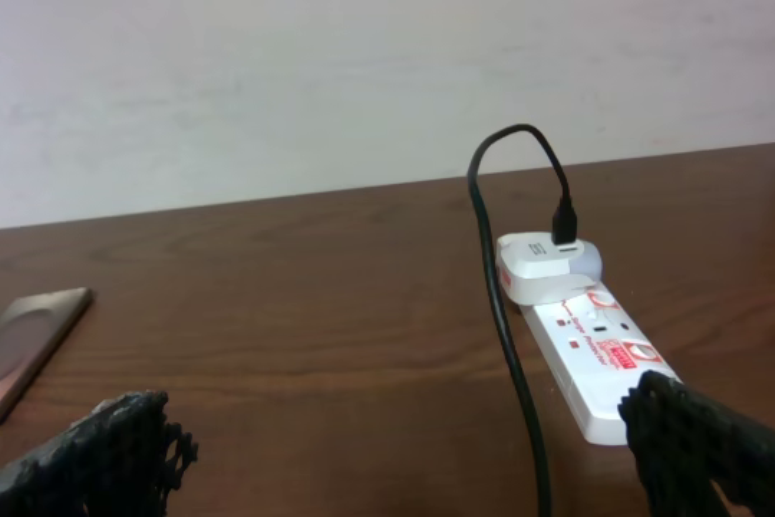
The phone seen at [0, 358], the white adapter seen at [546, 266]: which is nearer to the fingertips?
[A] the white adapter
[B] the phone
Answer: A
How far must the jaws travel forward to reach the level of the socket seen at [603, 352]?
[A] 17.0 cm
[B] 8.8 cm
[C] 4.5 cm
[D] 32.9 cm
Answer: A
Left of the end effector or right of it, where's the socket seen at [603, 352]?
[A] left
[B] right
Answer: B
